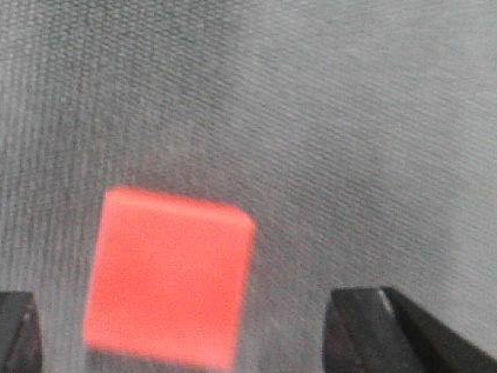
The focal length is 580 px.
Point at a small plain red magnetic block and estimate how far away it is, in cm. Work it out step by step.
Position in the image: (172, 253)
Endpoints: (94, 265), (243, 290)
Span in pixels = √((243 - 94)² + (290 - 265)²) = 151 px
True span ≈ 3.4 cm
Distance = focal length × true span / span in pixels = 580 × 3.4 / 151 = 13.1 cm
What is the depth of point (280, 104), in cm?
16.4
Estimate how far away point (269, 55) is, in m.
0.163
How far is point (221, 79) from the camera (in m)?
0.163
